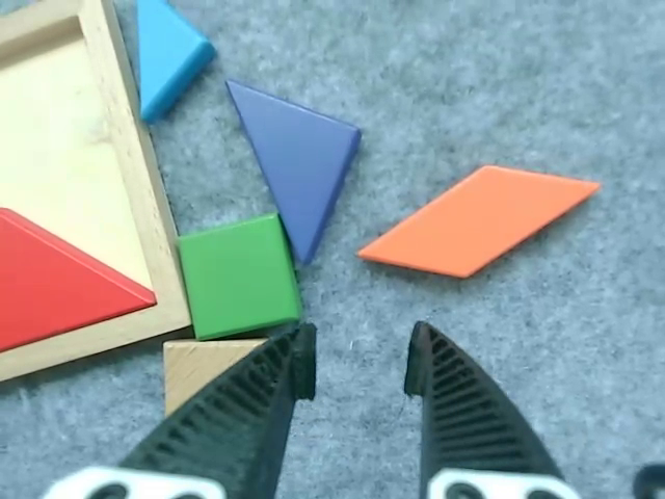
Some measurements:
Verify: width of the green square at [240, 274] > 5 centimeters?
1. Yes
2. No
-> 2
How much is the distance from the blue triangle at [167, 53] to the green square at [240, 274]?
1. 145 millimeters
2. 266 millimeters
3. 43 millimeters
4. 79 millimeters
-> 4
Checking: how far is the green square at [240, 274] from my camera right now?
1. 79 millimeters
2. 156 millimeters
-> 2
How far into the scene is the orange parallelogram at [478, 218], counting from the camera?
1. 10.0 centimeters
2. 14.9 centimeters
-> 2
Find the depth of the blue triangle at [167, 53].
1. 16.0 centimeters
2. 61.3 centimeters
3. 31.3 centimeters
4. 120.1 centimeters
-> 1
